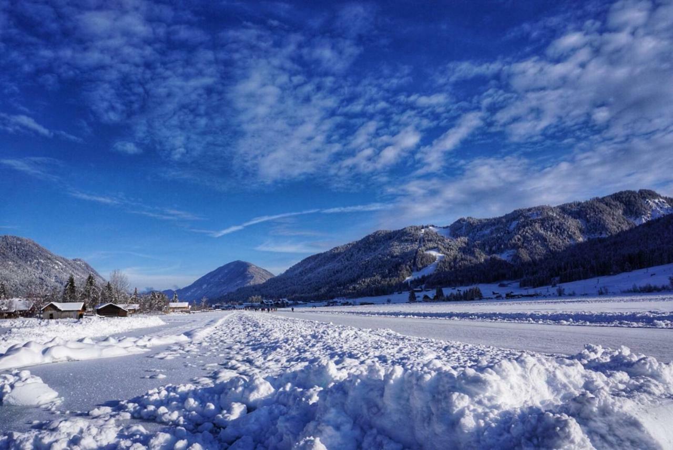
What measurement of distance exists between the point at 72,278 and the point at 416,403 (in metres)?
90.6

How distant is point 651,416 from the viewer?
3039 mm

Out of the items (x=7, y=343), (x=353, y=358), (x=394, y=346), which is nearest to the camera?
(x=353, y=358)

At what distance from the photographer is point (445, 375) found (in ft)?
13.2

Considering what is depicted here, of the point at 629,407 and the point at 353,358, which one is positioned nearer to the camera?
the point at 629,407

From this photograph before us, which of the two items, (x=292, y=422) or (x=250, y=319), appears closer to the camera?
(x=292, y=422)

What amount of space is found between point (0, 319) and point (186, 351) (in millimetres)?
65112

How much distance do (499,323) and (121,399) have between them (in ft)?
64.4

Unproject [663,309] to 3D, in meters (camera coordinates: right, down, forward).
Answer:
(21.96, 5.68, 23.31)

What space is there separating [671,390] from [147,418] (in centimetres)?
645

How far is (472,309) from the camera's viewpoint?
42438mm

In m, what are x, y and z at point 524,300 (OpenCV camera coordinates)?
(35.77, 14.27, 65.94)

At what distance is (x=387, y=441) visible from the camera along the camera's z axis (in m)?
3.63

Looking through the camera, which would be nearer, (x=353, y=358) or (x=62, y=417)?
(x=62, y=417)

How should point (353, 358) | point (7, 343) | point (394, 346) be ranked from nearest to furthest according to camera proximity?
point (353, 358), point (394, 346), point (7, 343)

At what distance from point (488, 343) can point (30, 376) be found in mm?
11642

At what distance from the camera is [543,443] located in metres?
2.83

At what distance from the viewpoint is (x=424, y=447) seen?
3.49 m

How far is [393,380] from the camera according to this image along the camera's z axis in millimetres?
4262

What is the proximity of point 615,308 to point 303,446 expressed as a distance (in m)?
35.3

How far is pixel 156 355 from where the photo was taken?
10695 millimetres

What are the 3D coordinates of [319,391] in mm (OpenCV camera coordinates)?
(-233, 2333, 4879)

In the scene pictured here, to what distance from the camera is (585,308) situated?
3159 centimetres
